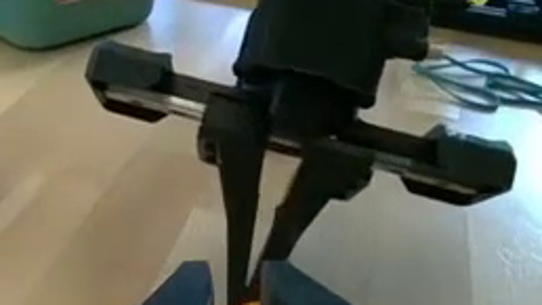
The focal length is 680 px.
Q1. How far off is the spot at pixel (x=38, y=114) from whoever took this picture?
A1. 16.2 inches.

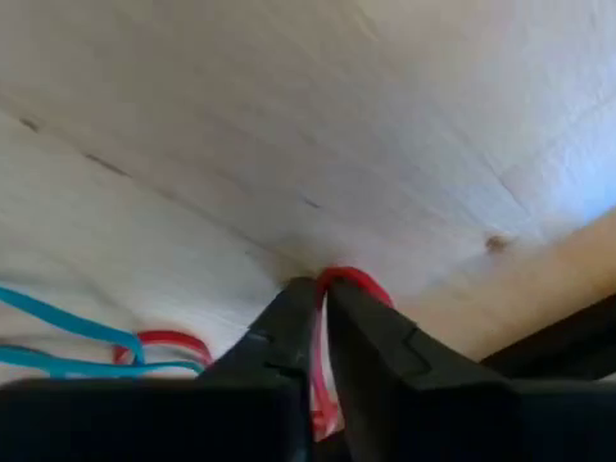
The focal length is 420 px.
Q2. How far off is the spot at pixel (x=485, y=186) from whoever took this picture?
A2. 4.0 inches.

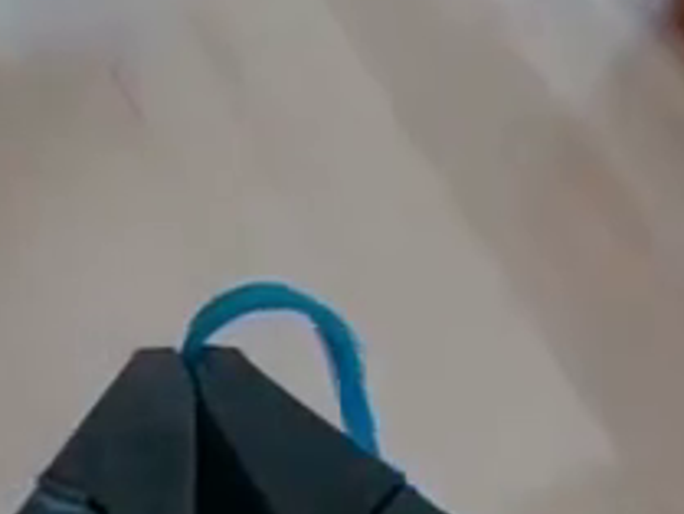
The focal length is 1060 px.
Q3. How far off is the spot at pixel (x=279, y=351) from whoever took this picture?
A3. 10.6 inches.

